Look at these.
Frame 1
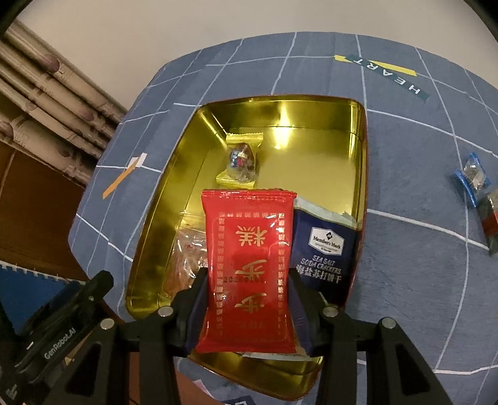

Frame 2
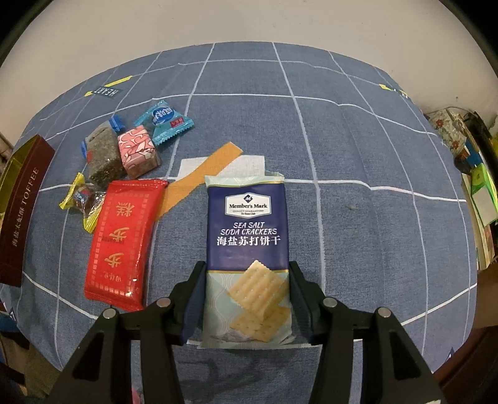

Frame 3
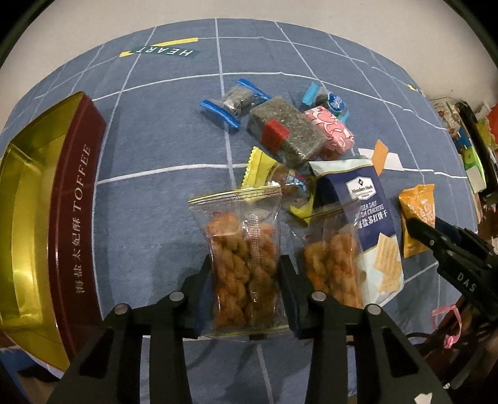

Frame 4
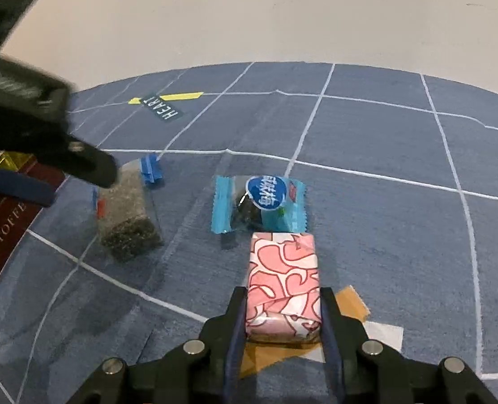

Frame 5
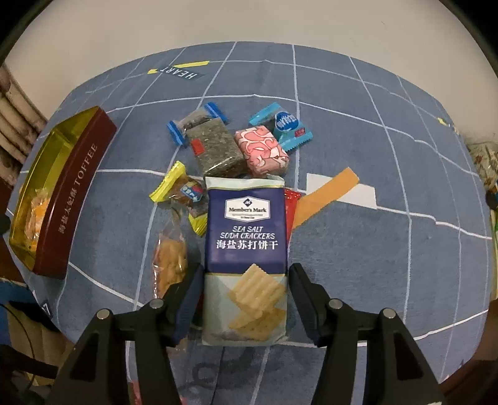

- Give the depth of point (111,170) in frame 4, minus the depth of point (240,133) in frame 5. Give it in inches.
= -0.9
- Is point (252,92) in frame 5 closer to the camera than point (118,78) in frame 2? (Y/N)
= Y.
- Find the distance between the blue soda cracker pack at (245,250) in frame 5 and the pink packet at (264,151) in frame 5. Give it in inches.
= 3.2
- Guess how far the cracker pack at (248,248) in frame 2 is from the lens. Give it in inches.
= 4.5
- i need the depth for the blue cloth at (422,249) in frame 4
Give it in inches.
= 5.1
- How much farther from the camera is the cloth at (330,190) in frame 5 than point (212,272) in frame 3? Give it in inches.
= 2.4
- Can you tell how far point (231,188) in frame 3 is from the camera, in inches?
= 5.5
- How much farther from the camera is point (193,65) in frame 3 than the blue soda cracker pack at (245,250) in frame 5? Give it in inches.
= 2.4
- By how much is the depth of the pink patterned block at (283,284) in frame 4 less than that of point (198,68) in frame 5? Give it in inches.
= 5.9
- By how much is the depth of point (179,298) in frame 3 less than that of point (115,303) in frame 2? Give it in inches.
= 1.3
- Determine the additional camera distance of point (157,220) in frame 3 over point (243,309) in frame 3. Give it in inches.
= 1.3
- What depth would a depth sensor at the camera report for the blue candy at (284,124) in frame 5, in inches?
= 6.3
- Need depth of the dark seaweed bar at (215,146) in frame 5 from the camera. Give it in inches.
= 6.1
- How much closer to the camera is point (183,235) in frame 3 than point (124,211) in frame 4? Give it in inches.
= 1.2
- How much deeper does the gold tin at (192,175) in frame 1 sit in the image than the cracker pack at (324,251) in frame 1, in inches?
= 3.4
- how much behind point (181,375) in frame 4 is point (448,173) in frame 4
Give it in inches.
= 4.1
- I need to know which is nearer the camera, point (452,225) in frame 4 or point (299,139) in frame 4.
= point (452,225) in frame 4
